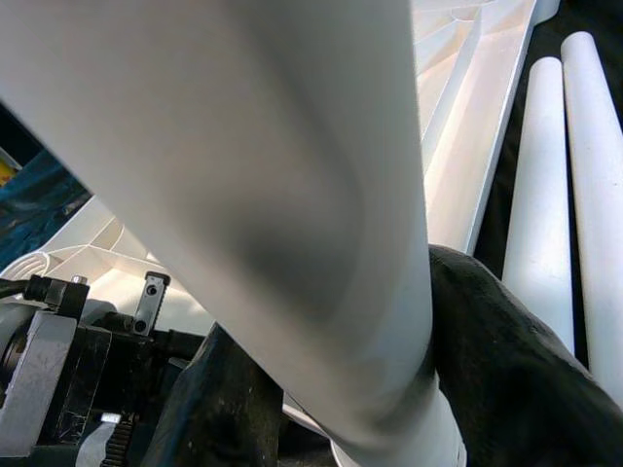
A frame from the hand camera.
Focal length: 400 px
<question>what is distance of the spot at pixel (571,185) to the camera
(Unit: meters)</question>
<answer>About 0.216m</answer>
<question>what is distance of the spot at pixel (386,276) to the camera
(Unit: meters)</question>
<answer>About 0.053m</answer>
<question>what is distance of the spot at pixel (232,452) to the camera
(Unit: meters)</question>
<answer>About 0.056m</answer>
